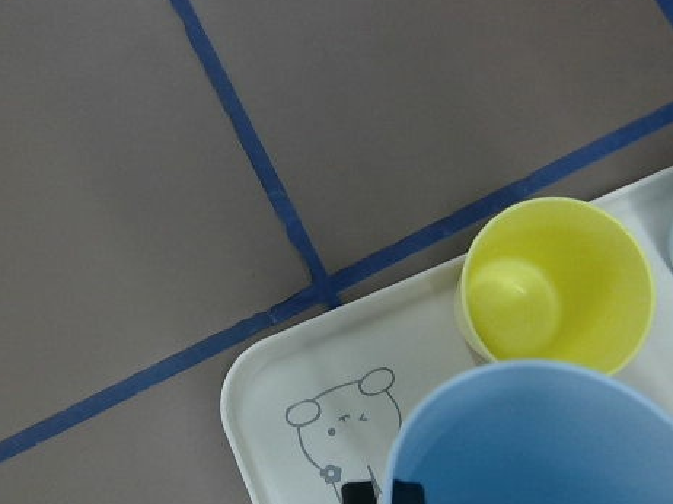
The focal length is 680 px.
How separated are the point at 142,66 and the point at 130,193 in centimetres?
7.2

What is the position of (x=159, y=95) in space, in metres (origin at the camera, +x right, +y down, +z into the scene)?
(-0.098, -0.086, 0.377)

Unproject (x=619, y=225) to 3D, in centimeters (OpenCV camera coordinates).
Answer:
(11.2, -1.1, 26.9)

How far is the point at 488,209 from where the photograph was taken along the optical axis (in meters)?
0.362

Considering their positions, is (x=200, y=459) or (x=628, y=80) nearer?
(x=200, y=459)

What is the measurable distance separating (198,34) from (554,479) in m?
0.303

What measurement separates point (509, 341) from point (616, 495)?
0.166m

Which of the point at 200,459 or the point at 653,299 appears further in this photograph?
the point at 200,459

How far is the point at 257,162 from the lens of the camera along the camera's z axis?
37.0 centimetres

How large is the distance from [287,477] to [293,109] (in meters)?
0.195

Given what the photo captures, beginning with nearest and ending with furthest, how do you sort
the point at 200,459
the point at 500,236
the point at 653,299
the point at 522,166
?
1. the point at 653,299
2. the point at 500,236
3. the point at 200,459
4. the point at 522,166

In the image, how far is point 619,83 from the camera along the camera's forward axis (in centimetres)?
37.3

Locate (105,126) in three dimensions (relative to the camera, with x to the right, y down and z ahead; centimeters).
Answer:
(-12.7, -6.9, 37.5)

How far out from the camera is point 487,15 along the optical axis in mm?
381

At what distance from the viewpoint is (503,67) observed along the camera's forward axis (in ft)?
1.233

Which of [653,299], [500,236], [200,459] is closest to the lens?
[653,299]

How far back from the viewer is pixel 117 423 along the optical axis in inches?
13.64

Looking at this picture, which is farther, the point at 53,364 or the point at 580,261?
the point at 53,364

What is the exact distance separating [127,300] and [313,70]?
0.529ft

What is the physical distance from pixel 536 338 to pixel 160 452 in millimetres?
200

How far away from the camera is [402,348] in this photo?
1.136ft

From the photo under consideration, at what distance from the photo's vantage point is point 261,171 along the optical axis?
0.369m

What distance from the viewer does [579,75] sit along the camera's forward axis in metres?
0.374
